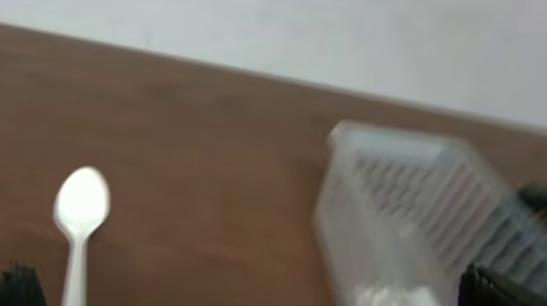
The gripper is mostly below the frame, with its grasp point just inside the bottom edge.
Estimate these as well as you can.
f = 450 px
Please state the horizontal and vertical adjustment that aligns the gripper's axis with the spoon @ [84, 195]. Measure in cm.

left: 12.8 cm, down: 13.0 cm

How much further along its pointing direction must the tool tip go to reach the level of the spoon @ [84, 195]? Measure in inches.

9.0 in

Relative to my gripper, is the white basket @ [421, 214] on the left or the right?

right

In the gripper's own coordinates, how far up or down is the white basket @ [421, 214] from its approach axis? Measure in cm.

down: 17.5 cm

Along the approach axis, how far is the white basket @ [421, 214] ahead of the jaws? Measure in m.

0.264 m

